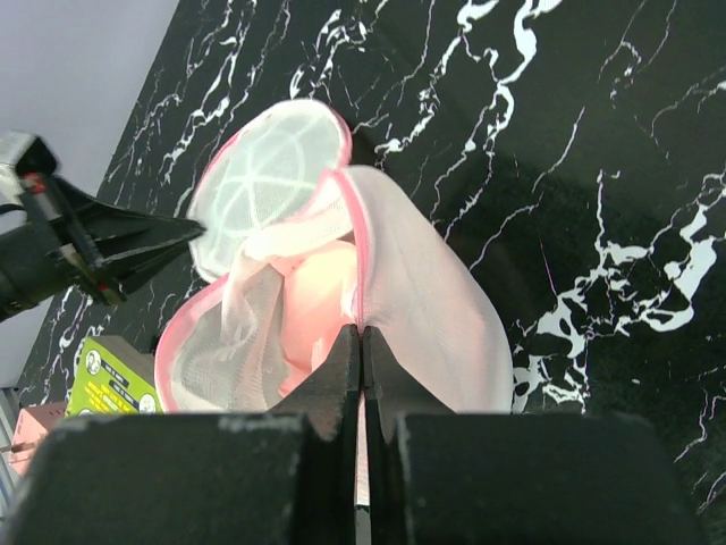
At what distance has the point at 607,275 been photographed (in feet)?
0.783

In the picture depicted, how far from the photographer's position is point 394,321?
15.1 centimetres

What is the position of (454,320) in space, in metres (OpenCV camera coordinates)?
(0.035, 0.017, 0.178)

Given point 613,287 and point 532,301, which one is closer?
point 613,287

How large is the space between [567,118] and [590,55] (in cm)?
3.8

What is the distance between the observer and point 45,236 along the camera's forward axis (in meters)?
0.304

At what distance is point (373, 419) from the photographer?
7.4 centimetres

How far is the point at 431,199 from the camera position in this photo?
29.6 cm

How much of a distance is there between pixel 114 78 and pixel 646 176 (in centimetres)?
53.2

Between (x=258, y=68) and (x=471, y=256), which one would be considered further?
(x=258, y=68)

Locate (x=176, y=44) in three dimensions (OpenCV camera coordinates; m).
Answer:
(-0.201, -0.245, 0.463)

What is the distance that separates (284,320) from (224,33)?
1.179 ft

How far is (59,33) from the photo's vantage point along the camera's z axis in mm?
440

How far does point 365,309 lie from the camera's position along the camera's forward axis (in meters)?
0.142

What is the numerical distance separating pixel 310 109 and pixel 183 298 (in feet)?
0.695

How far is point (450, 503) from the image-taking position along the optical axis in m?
0.030

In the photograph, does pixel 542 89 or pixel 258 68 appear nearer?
pixel 542 89

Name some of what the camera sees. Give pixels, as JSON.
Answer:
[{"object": "bra", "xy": [309, 298]}]
